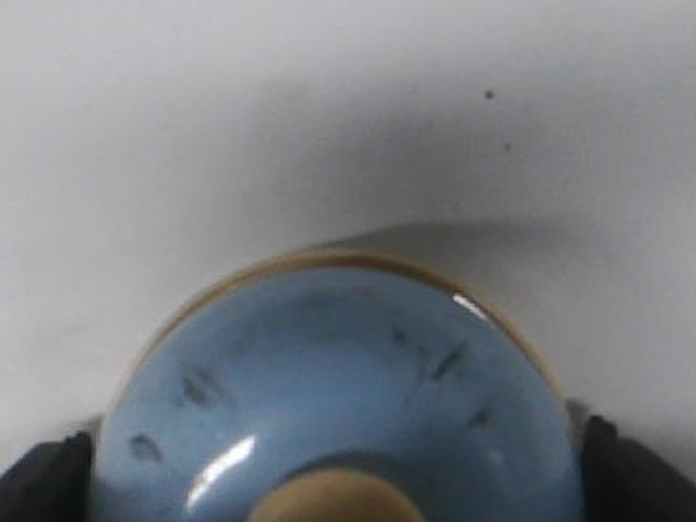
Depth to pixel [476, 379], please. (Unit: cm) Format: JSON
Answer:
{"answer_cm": 9.6}
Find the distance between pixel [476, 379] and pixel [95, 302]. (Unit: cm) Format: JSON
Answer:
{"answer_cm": 6.2}
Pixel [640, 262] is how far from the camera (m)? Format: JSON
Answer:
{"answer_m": 0.133}
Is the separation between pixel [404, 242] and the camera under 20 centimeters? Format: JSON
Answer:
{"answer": true}
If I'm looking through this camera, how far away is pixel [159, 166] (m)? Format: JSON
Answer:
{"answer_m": 0.134}
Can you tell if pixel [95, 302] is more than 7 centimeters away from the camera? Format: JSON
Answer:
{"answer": true}
